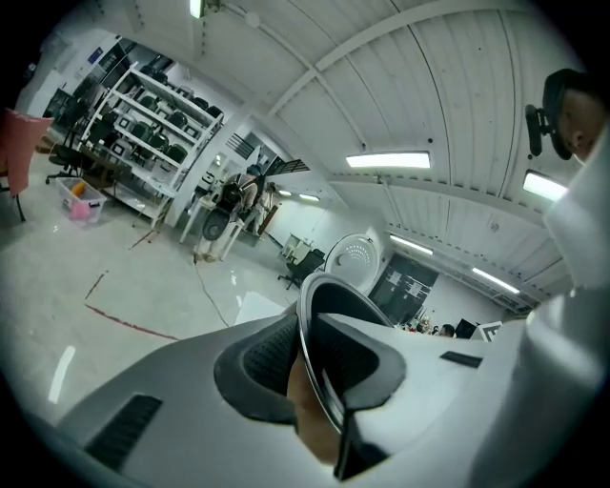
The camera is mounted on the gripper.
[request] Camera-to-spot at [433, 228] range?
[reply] About 2.61 m.
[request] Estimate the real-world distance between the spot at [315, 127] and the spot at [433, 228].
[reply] Around 3.25 m, point to point.
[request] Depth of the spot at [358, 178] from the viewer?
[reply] It's about 2.78 m away.
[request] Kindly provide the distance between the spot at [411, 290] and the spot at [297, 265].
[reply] About 3.70 m apart.
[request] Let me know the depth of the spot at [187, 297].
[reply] Looks like 1.13 m.
